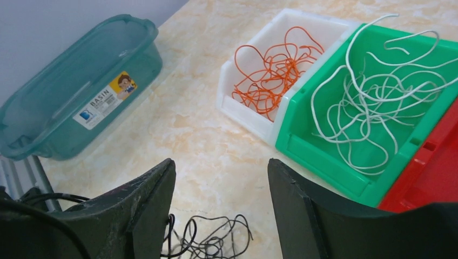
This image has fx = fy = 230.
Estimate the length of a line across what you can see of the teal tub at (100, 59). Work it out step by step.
Physical span ~ 34.5 cm
Opposite edges: (7, 157), (156, 28)
Span in pixels = sqrt((156 - 7)**2 + (157 - 28)**2) = 197 px
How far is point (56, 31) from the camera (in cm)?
53.3
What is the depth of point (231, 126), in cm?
36.8
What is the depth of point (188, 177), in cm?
34.3
